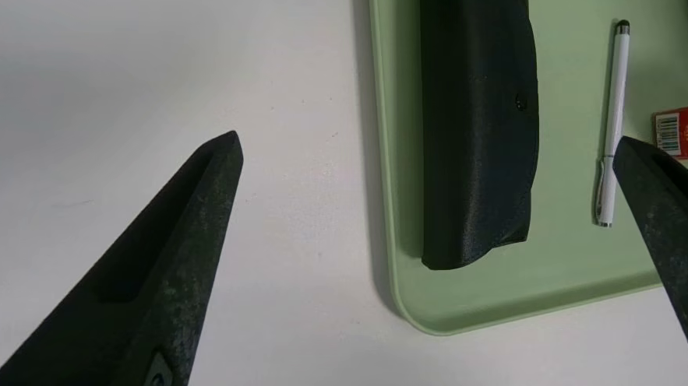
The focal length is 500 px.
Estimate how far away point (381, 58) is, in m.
0.276
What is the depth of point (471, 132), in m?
0.256
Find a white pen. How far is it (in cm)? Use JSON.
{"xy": [622, 40], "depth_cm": 33.3}
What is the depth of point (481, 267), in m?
0.303
